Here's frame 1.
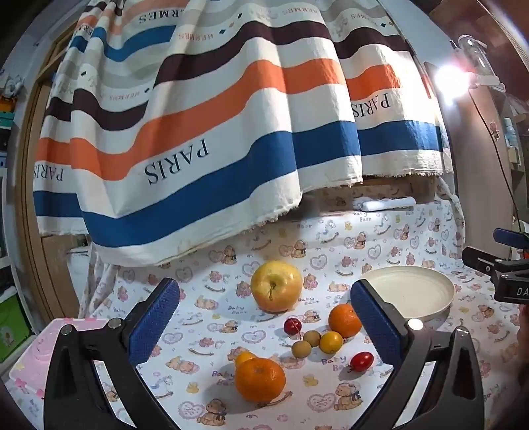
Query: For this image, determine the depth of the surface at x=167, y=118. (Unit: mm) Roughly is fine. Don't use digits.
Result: three hundred one millimetres
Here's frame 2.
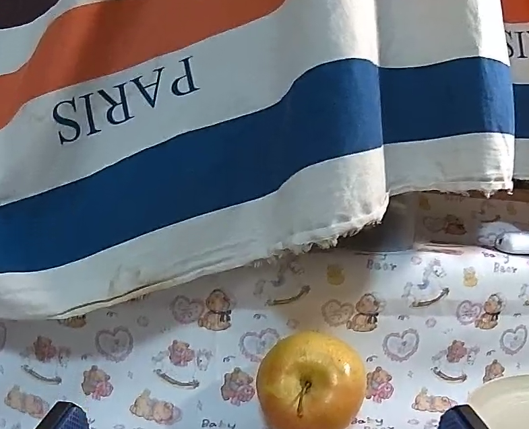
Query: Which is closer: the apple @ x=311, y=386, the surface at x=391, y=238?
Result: the apple @ x=311, y=386
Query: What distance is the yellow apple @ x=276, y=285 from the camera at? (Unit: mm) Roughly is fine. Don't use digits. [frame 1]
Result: three hundred eighteen millimetres
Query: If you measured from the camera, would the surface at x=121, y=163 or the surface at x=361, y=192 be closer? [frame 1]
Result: the surface at x=121, y=163
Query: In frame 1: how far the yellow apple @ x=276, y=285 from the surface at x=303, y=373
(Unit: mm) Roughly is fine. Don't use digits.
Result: one hundred fifty-five millimetres
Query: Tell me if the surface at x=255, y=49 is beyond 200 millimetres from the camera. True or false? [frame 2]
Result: true
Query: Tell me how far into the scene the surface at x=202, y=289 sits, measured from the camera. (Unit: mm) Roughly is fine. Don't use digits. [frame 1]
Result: three hundred seventy-two millimetres
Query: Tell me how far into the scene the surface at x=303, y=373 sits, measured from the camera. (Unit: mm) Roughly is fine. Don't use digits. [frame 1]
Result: one hundred eighty-one millimetres
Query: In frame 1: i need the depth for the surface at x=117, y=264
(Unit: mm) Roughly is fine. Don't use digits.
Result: two hundred ninety-three millimetres
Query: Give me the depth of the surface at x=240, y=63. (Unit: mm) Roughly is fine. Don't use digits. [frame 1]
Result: two hundred eighty-six millimetres
